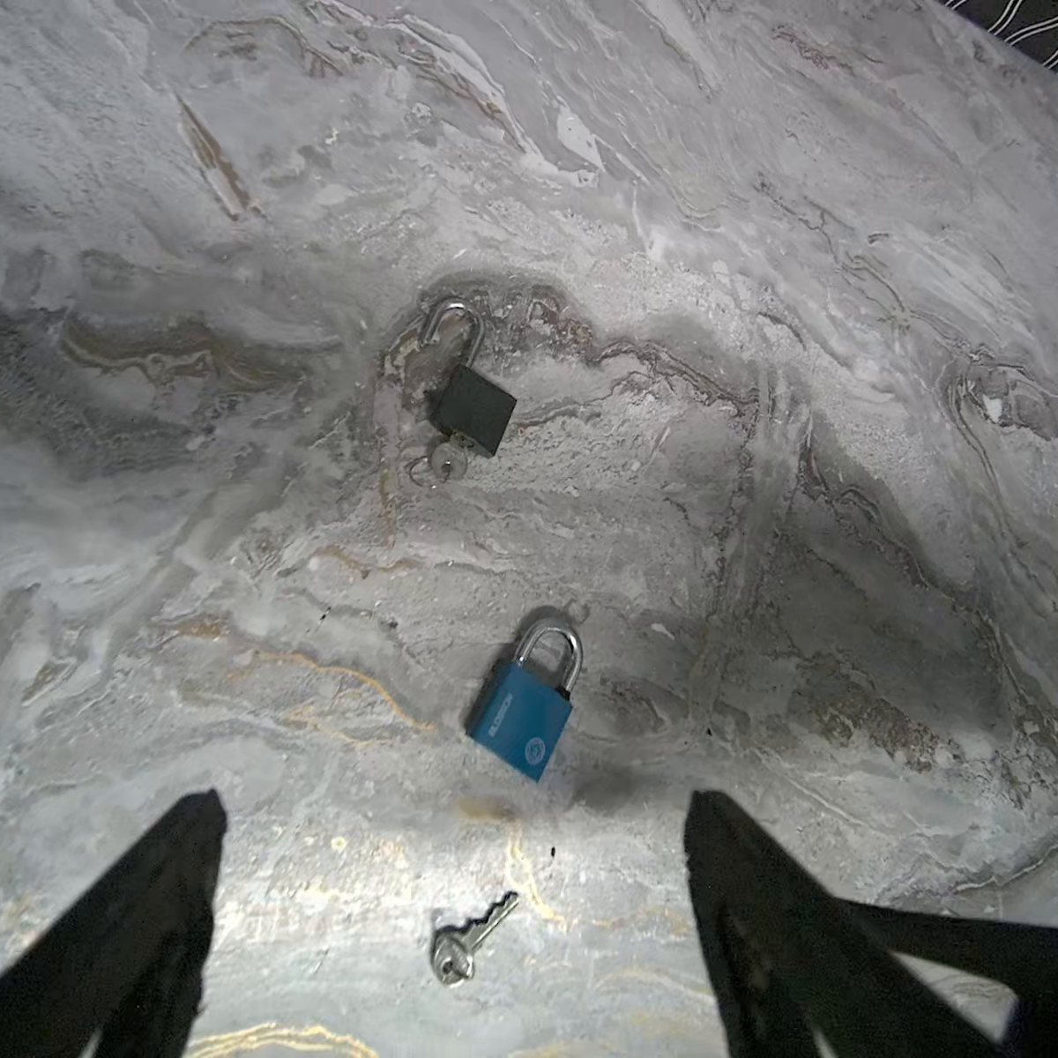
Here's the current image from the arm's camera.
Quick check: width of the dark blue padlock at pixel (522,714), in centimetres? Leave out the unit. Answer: 3.6
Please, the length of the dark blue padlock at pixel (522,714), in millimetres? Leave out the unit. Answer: 62
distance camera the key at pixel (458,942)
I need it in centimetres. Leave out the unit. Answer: 24.1
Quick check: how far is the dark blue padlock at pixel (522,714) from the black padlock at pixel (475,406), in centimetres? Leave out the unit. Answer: 12.6
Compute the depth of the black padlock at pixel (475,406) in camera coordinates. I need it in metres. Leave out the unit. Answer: 0.263
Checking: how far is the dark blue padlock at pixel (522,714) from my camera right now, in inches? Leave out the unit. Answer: 9.8
